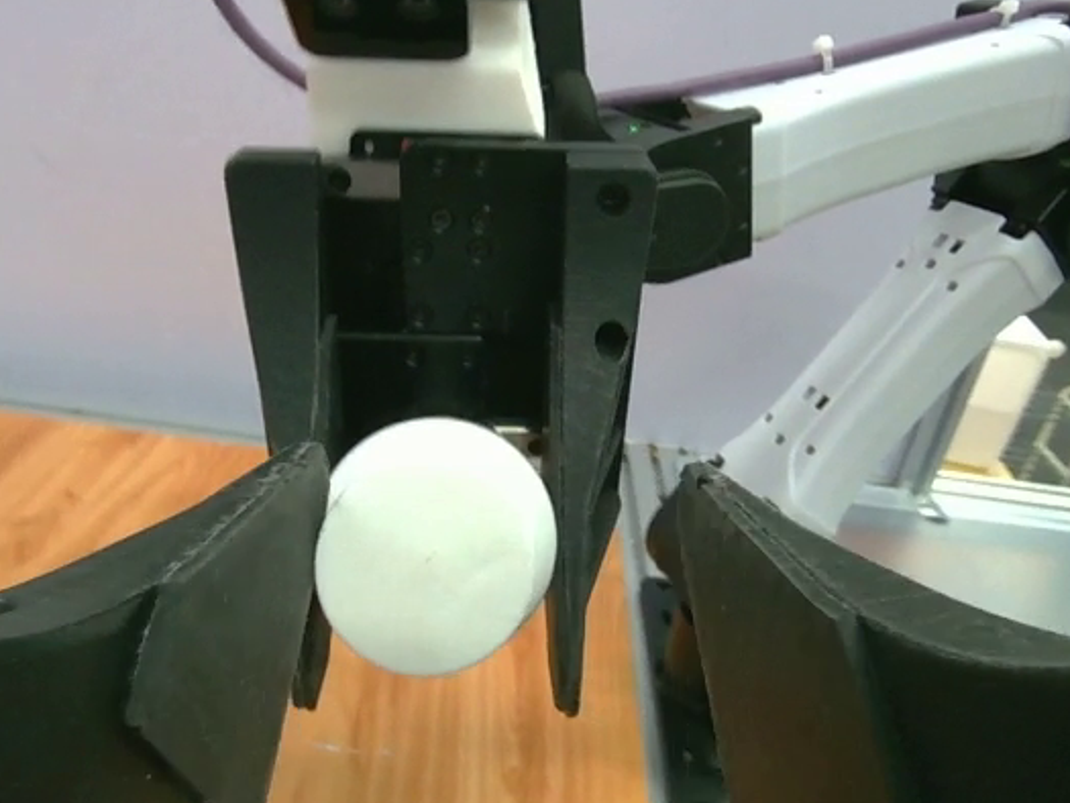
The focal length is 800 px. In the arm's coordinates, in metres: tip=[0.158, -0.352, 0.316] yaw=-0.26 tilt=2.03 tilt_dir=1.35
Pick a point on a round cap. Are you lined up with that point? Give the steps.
Round cap: pixel (437, 547)
Going straight down, the gripper lands at: (502, 471)
Error right in the image ~ -0.010 m
Error up in the image ~ -0.017 m
Image right, in the arm's axes = (cos(yaw), sin(yaw)) = (cos(-0.26), sin(-0.26)) = (0.966, -0.257)
Image up, in the arm's axes = (-sin(yaw), cos(yaw)) = (0.257, 0.966)
Move = error right * image right + error up * image up = -0.010 * (0.966, -0.257) + (-0.017) * (0.257, 0.966) = (-0.014, -0.014) m
Goal = tip + move = (0.158, -0.352) + (-0.014, -0.014) = (0.144, -0.366) m
Length of the move = sqrt((-0.014)**2 + (-0.014)**2) = 0.01980 m
Lined up (within 0.02 m)? 0.01980 < 0.02, so yes
